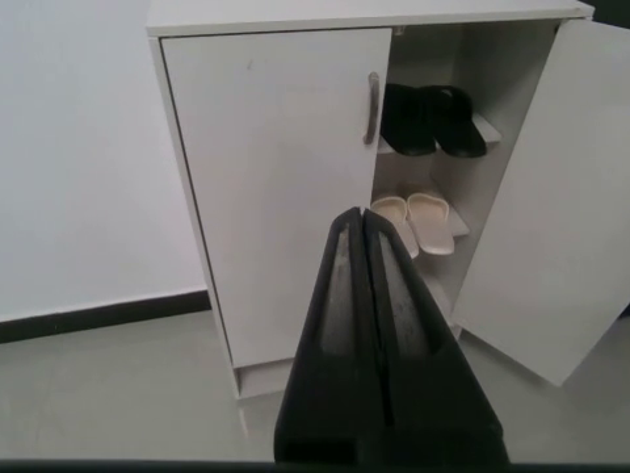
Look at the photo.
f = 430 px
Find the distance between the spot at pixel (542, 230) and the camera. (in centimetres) 66 cm
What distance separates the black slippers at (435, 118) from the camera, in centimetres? 68 cm
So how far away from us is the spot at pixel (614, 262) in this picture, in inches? 24 in
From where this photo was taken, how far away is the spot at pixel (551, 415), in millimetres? 924 mm
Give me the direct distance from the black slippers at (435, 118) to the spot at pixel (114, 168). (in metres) 0.56 m
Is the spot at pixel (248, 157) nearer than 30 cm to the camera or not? no
